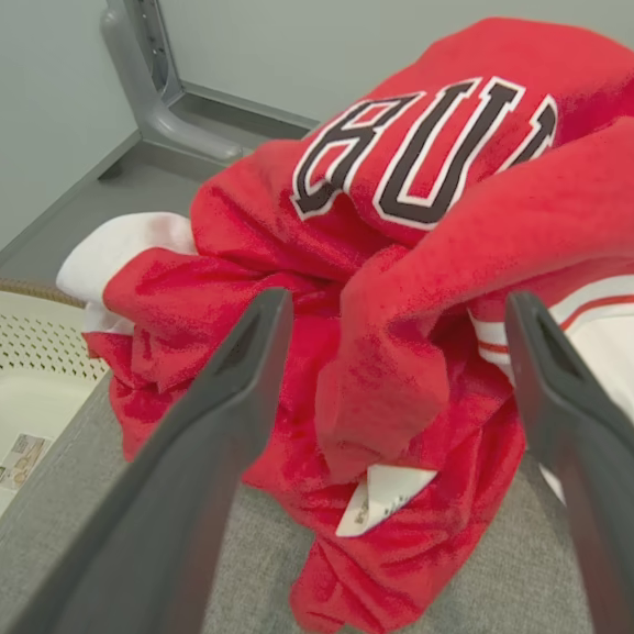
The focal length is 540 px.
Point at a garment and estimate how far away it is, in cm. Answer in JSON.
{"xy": [499, 178], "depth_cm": 15.4}
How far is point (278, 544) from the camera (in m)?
0.197
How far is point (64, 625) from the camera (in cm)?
5.1
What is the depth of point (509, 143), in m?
0.171
